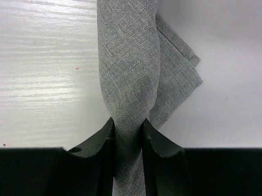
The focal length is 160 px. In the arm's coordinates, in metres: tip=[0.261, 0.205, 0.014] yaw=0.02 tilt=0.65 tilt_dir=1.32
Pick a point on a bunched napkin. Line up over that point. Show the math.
Bunched napkin: at (128, 69)
Where the gripper would land: (128, 120)
Gap right in the picture ≈ -0.003 m
Gap up in the picture ≈ 0.048 m
Picture right, in the arm's axes = (cos(yaw), sin(yaw)) = (cos(0.02), sin(0.02)) = (1.000, 0.020)
Picture up, in the arm's axes = (-sin(yaw), cos(yaw)) = (-0.020, 1.000)
Move = gap right × picture right + gap up × picture up = -0.003 × (1.000, 0.020) + 0.048 × (-0.020, 1.000) = (-0.004, 0.048) m
Goal = tip + move = (0.261, 0.205) + (-0.004, 0.048) = (0.257, 0.253) m
Distance to move = √((-0.004)² + 0.048²) = 0.048 m
Lined up to begin with (within 0.02 m)? 0.048 ≥ 0.02, so no
